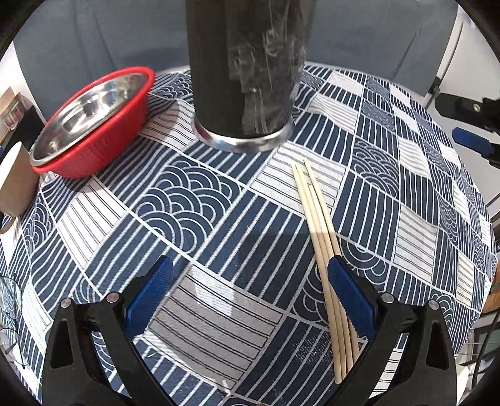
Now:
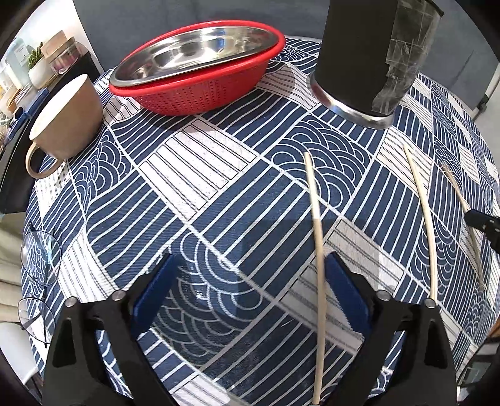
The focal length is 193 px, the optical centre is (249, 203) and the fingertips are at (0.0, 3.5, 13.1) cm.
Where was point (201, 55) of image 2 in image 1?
[99, 112]
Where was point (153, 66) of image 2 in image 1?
[63, 135]
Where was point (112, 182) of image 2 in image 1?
[43, 238]
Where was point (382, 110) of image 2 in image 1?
[260, 130]
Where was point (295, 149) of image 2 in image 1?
[157, 198]
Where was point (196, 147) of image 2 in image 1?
[89, 206]
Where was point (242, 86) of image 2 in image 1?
[123, 139]
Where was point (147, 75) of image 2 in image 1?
[57, 146]
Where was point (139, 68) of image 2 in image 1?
[51, 141]
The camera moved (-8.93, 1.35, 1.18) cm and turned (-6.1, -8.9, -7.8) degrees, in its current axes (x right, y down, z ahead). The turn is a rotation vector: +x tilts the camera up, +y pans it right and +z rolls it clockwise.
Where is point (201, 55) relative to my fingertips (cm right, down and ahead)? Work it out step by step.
Match in image 1: (99, 112)
Lens distortion: too large to triangulate
Depth ~ 17.1 cm
Right of the camera ~ -5.6 cm
Down from the camera ~ -17.3 cm
Offset = (right, down, depth) - fingertips = (-5.6, -17.3, 17.1) - (0.0, 3.5, 13.1) = (-5.6, -20.8, 4.0) cm
Between the fingers? no
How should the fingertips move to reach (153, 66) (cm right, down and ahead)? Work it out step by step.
Match in image 1: (63, 135)
Lens distortion: too large to triangulate
Depth ~ 15.9 cm
Right of the camera ~ -11.0 cm
Down from the camera ~ -15.7 cm
Offset = (right, down, depth) - fingertips = (-11.0, -15.7, 15.9) - (0.0, 3.5, 13.1) = (-11.0, -19.2, 2.8) cm
Between the fingers? no
